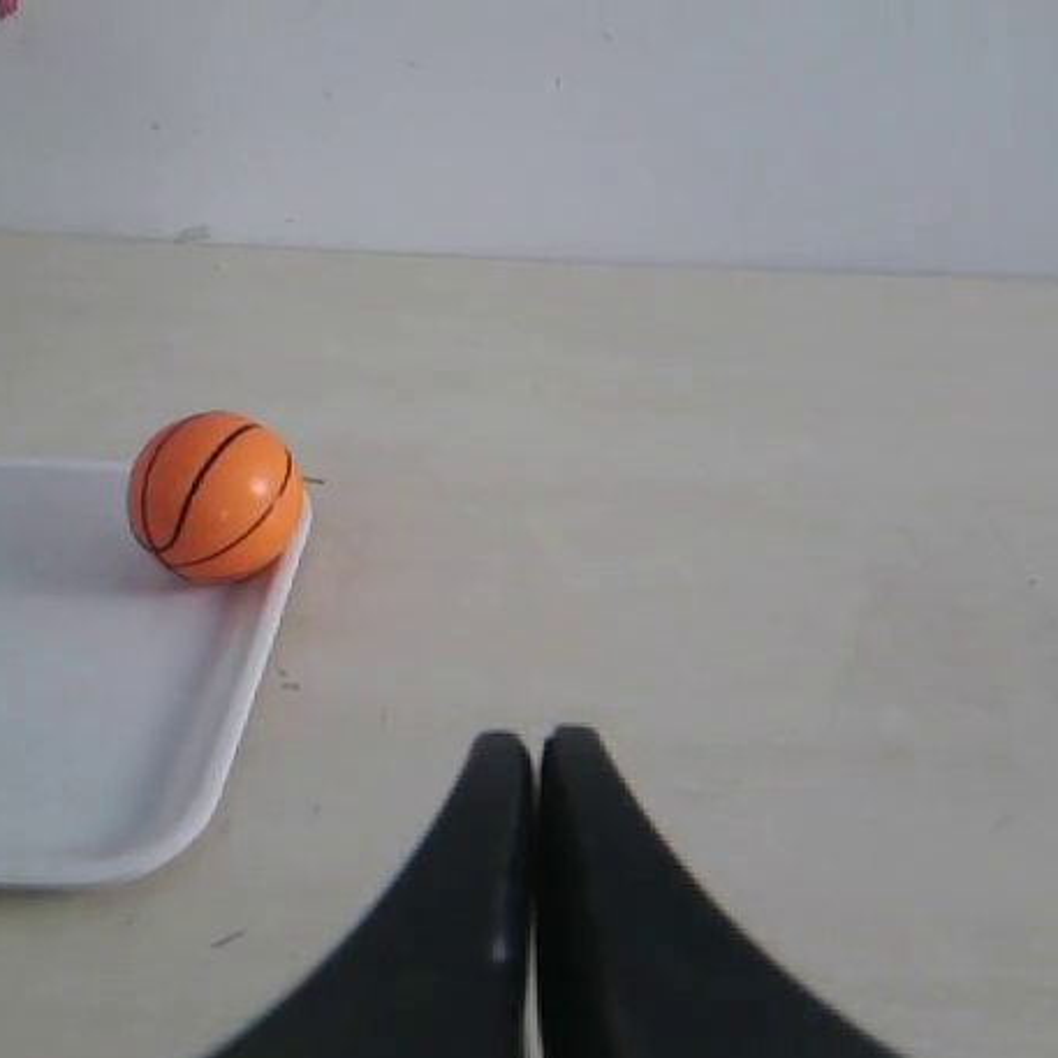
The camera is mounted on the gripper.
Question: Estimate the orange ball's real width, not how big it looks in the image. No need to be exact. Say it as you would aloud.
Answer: Six centimetres.

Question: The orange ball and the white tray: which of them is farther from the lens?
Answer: The orange ball.

